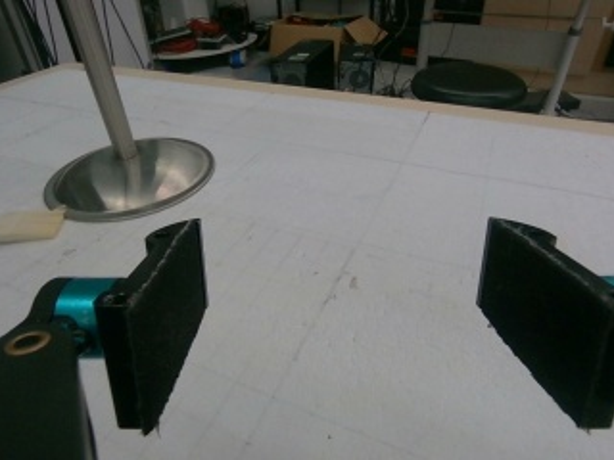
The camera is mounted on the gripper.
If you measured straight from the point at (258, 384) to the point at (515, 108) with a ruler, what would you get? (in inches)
46.8 in.
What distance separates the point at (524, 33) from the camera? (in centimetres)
172.5 cm.
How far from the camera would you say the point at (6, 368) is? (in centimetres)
5.6 cm.
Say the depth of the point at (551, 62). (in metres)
1.734 m.
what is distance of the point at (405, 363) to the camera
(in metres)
0.211 m.
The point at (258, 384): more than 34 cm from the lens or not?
Nope.
